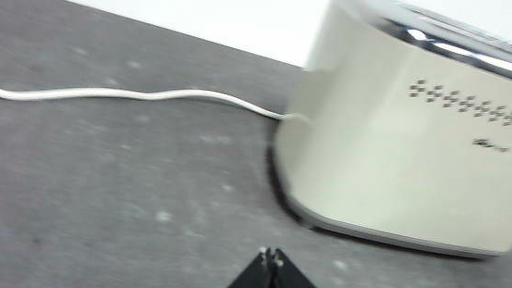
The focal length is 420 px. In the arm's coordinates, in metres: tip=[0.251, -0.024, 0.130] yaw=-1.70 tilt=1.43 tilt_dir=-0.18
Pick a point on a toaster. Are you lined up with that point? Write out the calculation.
Toaster: pixel (420, 140)
Where the gripper would land if lowered vertically: below the picture
Error right in the picture ≈ 0.116 m
Error up in the picture ≈ 0.180 m
Picture right, in the arm's axes = (cos(yaw), sin(yaw)) = (cos(-1.70), sin(-1.70)) = (-0.129, -0.992)
Picture up, in the arm's axes = (-sin(yaw), cos(yaw)) = (0.992, -0.129)
Move = error right × picture right + error up × picture up = 0.116 × (-0.129, -0.992) + 0.180 × (0.992, -0.129) = (0.164, -0.138) m
Goal = tip + move = (0.251, -0.024) + (0.164, -0.138) = (0.415, -0.162) m
Length of the move = √(0.164² + (-0.138)²) = 0.214 m
Lined up (within 0.02 m)? 0.214 ≥ 0.02, so no
